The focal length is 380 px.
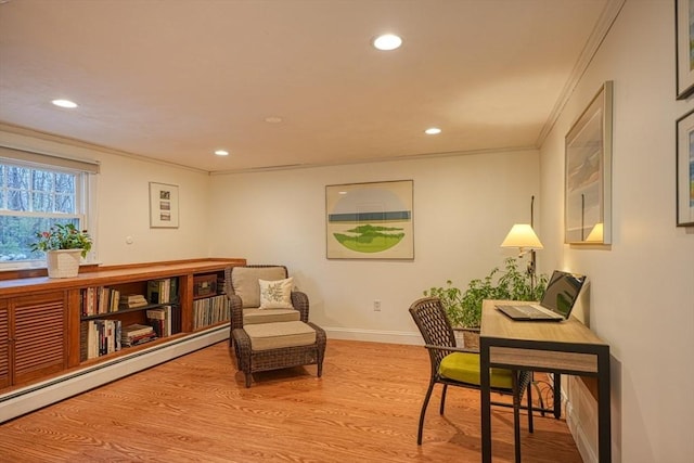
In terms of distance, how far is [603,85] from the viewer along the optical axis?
1700 mm

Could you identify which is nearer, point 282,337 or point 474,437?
point 474,437

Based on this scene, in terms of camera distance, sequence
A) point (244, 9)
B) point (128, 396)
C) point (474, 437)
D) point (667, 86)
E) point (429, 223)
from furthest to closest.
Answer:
point (429, 223) > point (128, 396) > point (474, 437) > point (244, 9) > point (667, 86)

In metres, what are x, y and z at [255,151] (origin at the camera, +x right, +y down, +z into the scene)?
(-0.99, -0.87, 4.10)

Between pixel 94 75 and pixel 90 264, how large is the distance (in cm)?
224

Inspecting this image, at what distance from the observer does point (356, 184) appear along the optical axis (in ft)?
15.2

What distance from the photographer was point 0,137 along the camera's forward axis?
3.07 m

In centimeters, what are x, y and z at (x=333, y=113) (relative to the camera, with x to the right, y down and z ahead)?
(-10, -89, 287)

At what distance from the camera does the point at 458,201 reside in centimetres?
427

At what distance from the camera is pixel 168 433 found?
8.05ft

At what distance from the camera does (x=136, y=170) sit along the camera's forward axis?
425 cm

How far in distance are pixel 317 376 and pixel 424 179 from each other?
243 cm

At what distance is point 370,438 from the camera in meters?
2.37

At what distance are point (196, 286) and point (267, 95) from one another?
2.74 meters

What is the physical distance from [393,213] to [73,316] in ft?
10.6

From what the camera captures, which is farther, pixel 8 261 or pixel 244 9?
pixel 8 261

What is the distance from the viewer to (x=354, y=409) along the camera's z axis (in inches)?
109

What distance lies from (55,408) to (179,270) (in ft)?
5.08

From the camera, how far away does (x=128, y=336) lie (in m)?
3.62

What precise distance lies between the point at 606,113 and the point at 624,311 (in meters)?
0.85

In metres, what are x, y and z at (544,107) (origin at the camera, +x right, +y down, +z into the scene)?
(1.46, -0.91, 2.80)

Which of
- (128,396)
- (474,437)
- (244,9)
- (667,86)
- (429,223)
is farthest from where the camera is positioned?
(429,223)

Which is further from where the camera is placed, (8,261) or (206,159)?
(206,159)
